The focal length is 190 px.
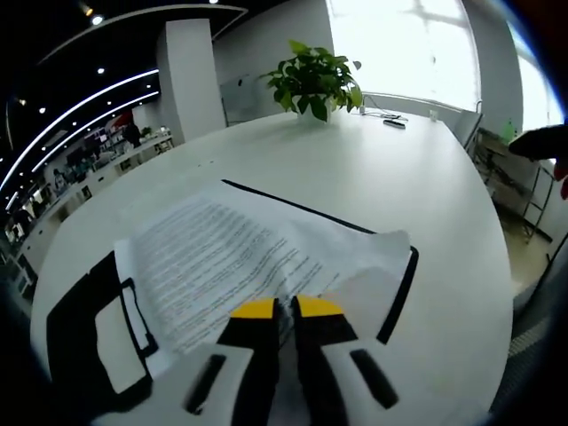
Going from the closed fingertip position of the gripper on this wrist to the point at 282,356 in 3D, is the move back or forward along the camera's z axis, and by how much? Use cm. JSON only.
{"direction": "back", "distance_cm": 3.1}

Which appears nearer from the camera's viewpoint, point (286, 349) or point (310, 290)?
point (286, 349)

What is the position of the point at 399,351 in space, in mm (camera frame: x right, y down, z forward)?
(76, 92, 81)

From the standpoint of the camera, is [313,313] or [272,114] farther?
[272,114]

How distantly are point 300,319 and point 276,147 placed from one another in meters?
0.43

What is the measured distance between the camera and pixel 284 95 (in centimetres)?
61.9

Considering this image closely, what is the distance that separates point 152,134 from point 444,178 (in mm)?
5659

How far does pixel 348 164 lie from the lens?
1.048ft

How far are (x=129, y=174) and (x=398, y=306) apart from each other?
0.94m

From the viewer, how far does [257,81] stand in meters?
2.41

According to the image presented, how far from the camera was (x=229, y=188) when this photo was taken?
10.92 inches

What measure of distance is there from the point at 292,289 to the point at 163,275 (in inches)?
4.78

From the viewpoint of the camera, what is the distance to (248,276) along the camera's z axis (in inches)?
5.35

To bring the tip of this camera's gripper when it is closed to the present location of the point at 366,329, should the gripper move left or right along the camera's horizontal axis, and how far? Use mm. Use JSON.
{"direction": "right", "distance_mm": 44}

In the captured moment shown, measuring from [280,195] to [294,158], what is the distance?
5.86 inches

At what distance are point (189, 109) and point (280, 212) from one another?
274.0 cm

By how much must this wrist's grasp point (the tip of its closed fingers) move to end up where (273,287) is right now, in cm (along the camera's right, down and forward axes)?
(-1.2, -0.5, 1.0)

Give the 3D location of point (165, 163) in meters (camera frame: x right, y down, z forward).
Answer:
(-0.428, -0.174, 0.549)

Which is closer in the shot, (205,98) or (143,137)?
(205,98)

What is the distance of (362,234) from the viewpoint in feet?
0.51

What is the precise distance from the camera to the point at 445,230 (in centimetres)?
15.7

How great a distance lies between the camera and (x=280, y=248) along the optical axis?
154mm

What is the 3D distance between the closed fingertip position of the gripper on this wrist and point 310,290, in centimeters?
1.4

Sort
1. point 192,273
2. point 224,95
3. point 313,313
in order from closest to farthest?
1. point 313,313
2. point 192,273
3. point 224,95

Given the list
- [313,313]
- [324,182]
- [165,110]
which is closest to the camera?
[313,313]

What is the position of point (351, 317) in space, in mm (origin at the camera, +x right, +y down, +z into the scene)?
(40, 65, 97)

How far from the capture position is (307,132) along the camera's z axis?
562 mm
